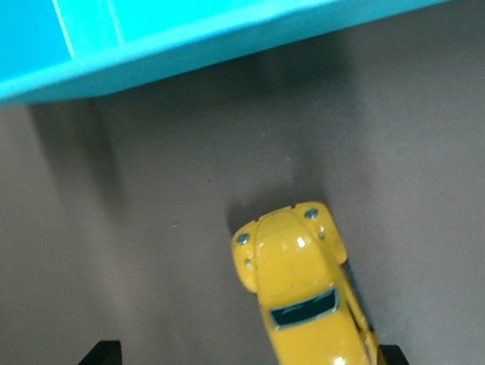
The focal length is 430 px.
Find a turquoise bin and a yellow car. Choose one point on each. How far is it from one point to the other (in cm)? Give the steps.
Turquoise bin: at (31, 16), depth ~ 17.0 cm
Yellow car: at (289, 253), depth ~ 18.3 cm
Difference across the image ~ 14.0 cm
Depth difference = 18.3 - 17.0 = 1.3 cm
Straight-line distance = sqrt(difference across the image**2 + depth difference**2) = sqrt(14.0**2 + 1.3**2) = 14.1 cm
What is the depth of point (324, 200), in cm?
20.1
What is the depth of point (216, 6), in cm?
18.4
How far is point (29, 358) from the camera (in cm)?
22.3
